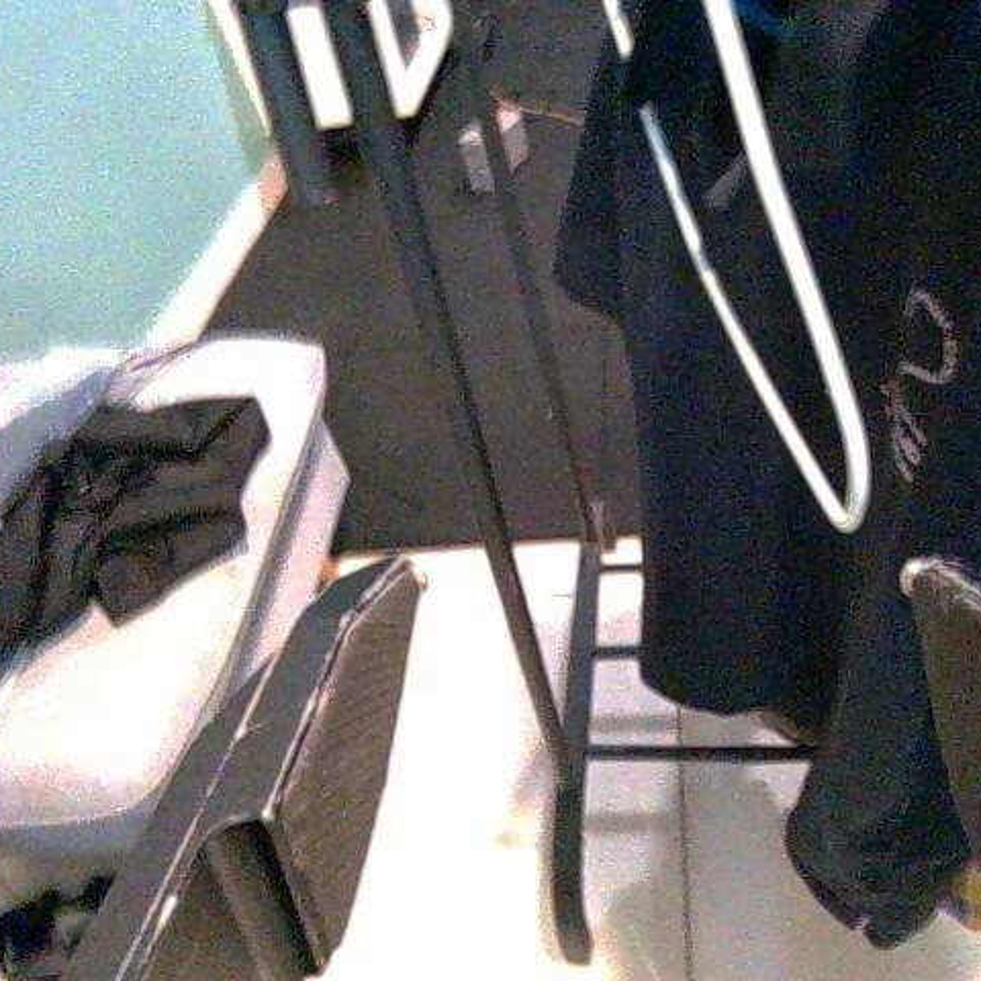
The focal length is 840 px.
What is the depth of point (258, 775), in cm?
7.1
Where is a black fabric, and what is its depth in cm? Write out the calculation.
Pixel: (125, 505)
Opposite edges: (43, 456), (145, 604)
Size in pixels = √((145 − 43)² + (604 − 456)²) = 180 px
True size ≈ 14.4 cm
Depth = focal length × true size ÷ size in pixels = 840 × 14.4 ÷ 180 = 67.2 cm
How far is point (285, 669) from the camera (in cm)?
8.2
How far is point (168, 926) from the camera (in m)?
0.062
